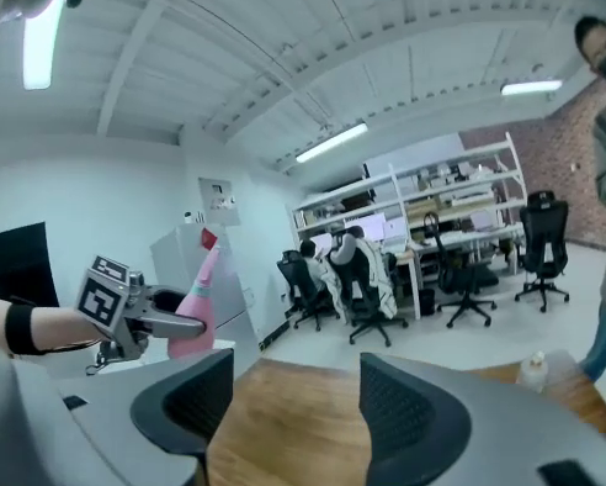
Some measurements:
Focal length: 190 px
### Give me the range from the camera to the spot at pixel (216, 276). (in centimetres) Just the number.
143.1

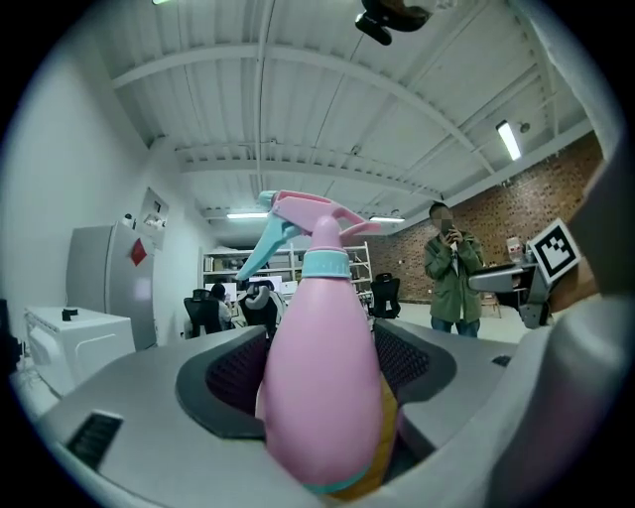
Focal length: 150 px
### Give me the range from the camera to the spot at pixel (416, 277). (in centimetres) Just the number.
437.0

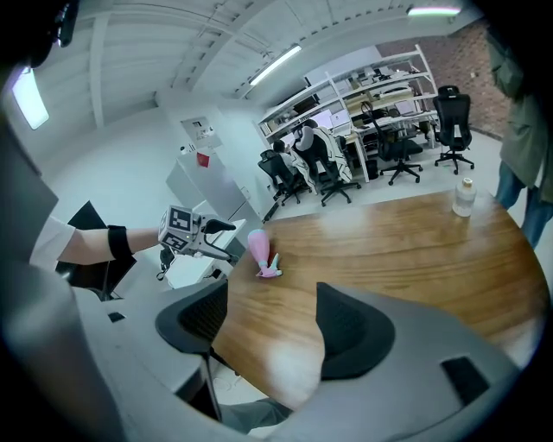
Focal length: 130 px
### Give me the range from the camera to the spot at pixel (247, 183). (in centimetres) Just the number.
227.1

